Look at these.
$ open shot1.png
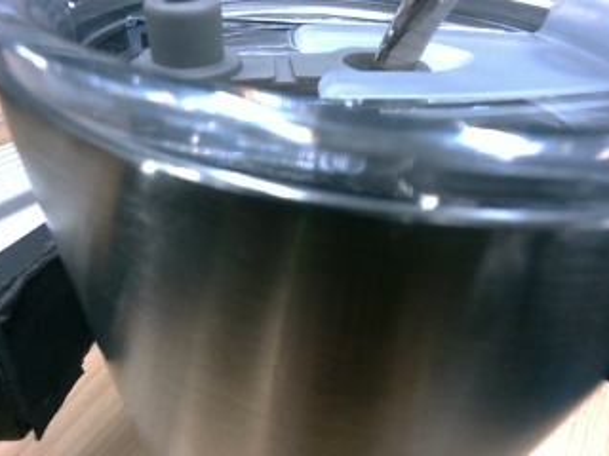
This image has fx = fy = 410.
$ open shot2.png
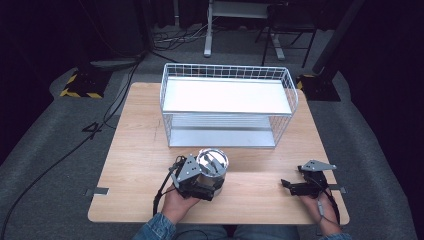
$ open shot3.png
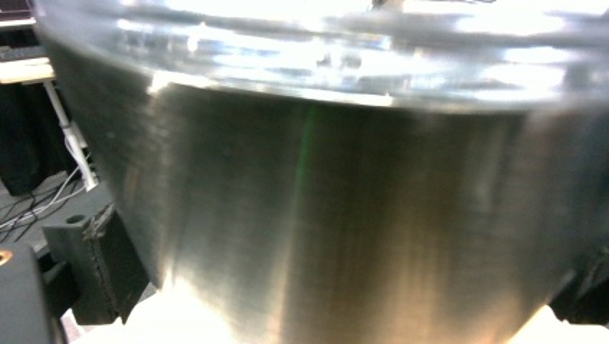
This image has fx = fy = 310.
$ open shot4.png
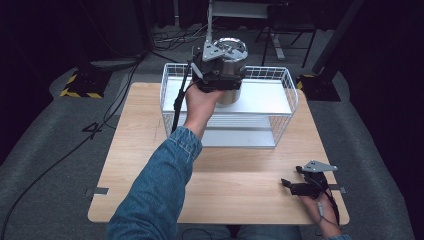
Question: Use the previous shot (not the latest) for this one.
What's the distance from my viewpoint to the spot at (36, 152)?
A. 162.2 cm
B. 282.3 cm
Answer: A

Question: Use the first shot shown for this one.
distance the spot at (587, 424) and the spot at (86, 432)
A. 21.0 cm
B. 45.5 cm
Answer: A

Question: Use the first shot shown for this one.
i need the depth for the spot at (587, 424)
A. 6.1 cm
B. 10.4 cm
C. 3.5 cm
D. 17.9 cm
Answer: D

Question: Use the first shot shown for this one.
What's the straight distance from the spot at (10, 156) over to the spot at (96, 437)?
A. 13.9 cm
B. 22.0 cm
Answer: B

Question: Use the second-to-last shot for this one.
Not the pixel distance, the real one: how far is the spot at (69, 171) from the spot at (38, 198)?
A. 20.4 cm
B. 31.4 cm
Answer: A

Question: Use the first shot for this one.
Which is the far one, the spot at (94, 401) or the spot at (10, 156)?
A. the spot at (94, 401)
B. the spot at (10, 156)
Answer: B

